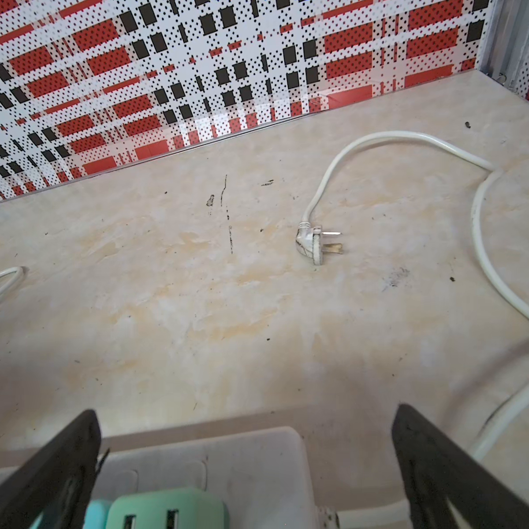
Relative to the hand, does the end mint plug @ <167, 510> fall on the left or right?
Left, judging by the image.
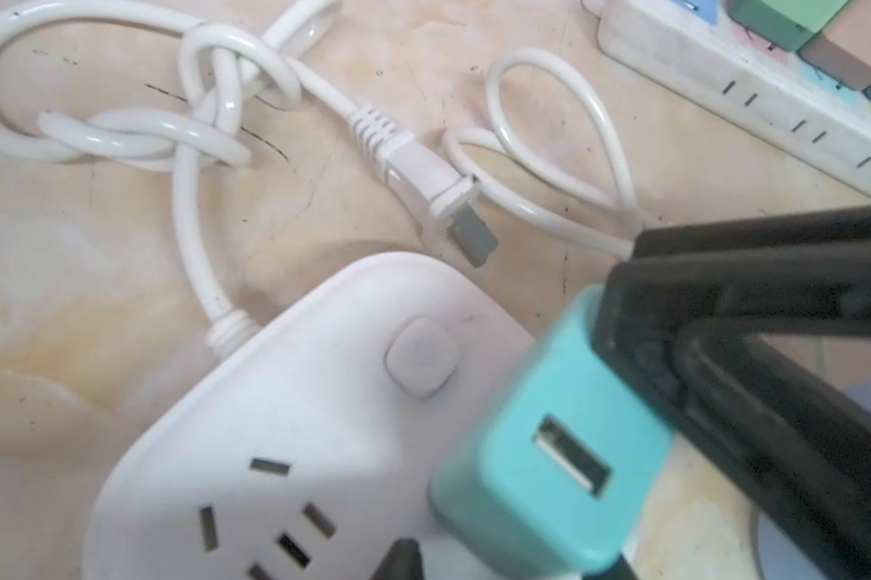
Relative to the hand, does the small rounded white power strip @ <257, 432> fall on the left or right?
Left, judging by the image.
